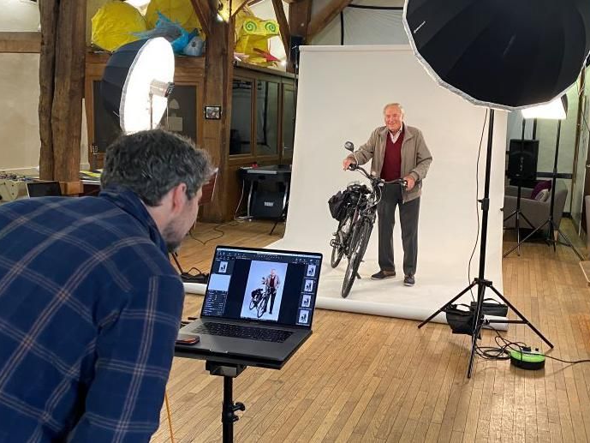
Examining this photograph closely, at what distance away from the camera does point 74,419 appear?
1.20 m

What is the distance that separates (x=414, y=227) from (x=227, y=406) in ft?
11.9

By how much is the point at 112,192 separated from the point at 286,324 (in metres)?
0.98

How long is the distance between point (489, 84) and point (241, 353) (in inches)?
58.5

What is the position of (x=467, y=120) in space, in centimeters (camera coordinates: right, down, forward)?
(167, -98, 630)

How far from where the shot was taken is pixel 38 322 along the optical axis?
1124mm

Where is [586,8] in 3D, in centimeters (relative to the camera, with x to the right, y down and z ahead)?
(113, -83, 252)

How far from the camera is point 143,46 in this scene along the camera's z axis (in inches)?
119

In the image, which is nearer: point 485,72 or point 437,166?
point 485,72

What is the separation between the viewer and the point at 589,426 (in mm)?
3013

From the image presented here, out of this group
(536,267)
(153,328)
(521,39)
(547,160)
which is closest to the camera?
(153,328)

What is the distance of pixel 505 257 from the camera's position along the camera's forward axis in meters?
6.81

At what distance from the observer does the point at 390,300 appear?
16.4 ft

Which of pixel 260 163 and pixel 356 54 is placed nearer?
pixel 356 54

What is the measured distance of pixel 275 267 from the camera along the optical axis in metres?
2.29

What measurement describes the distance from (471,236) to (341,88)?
6.56 feet

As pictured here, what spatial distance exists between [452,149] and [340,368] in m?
3.32

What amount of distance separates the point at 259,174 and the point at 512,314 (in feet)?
14.2

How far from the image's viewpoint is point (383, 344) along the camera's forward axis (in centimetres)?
411

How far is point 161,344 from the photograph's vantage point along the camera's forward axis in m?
1.17

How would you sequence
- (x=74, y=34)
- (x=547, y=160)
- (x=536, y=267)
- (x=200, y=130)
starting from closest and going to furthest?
1. (x=74, y=34)
2. (x=536, y=267)
3. (x=200, y=130)
4. (x=547, y=160)

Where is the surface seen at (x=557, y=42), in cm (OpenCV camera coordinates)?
(102, -69, 252)

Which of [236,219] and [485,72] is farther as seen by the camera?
[236,219]
